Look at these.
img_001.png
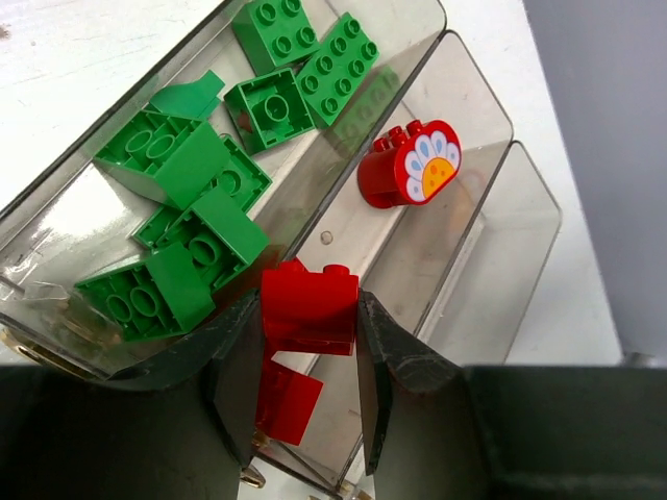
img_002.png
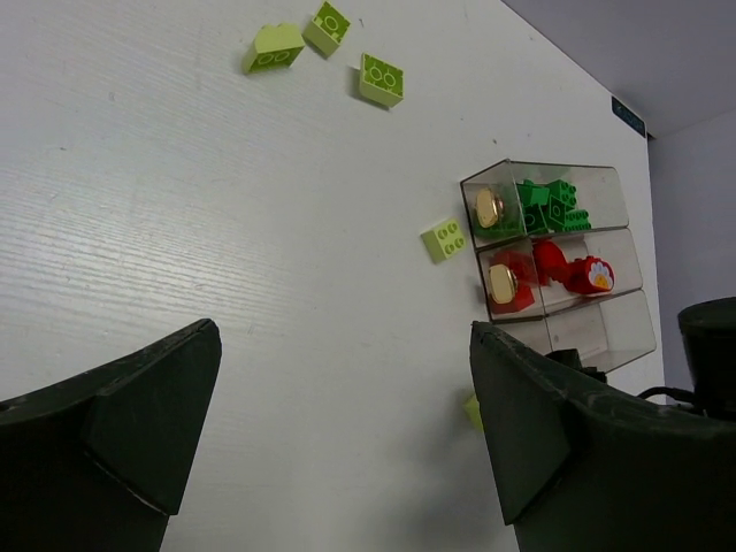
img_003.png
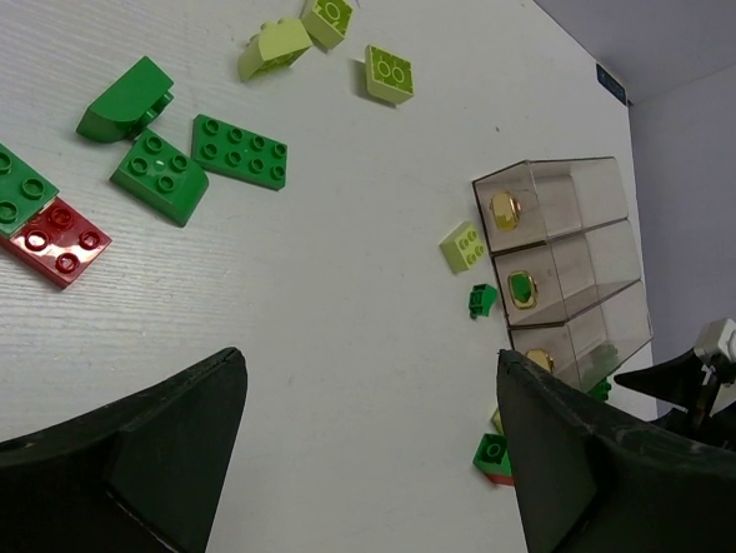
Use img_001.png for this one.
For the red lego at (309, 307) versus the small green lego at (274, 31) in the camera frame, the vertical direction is down.
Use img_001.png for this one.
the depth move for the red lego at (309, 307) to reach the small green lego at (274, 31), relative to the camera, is farther
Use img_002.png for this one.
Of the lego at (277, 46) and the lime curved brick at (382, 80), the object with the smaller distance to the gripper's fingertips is the lego.
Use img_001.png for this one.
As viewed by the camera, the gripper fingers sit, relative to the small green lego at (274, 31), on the right.
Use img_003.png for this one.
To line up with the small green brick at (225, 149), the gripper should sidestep left.
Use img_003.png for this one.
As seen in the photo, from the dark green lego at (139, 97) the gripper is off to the right.
